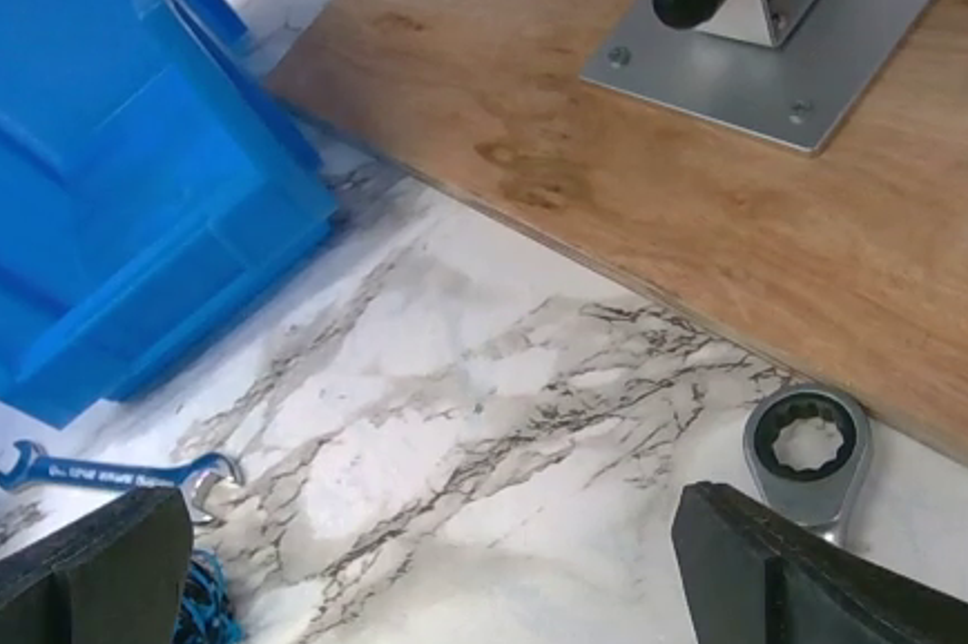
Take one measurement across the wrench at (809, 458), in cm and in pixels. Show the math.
Actual size ~ 3.1 cm
Edges: (746, 438), (863, 476)
Apparent size = sqrt((863 - 746)**2 + (476 - 438)**2) = 123 px
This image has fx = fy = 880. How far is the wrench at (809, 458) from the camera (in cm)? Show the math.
Depth = focal length * actual size / apparent size = 880 * 3.1 / 123 = 22.2 cm
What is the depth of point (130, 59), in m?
0.48
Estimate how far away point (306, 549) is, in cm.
30.9
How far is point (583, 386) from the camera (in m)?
0.28
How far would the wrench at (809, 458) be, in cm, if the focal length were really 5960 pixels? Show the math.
Depth = focal length * actual size / apparent size = 5960 * 3.1 / 123 = 150.2 cm
